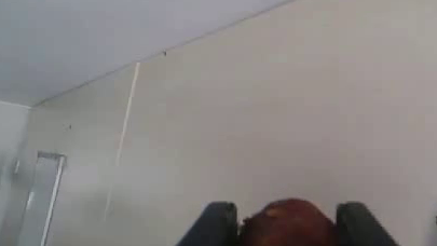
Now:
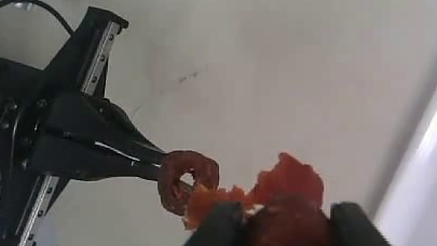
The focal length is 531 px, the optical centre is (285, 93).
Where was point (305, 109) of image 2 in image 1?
out of view
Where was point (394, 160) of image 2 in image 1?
out of view
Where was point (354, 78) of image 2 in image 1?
out of view
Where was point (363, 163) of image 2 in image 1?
out of view
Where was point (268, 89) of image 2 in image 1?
out of view
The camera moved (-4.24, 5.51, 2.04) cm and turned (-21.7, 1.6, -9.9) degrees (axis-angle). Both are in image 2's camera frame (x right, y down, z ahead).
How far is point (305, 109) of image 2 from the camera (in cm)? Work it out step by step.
Match in image 1: out of view, so can't triangulate
Depth by eye ≈ 38.6 cm
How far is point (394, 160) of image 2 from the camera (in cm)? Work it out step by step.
Match in image 1: out of view, so can't triangulate
Depth by eye ≈ 31.3 cm
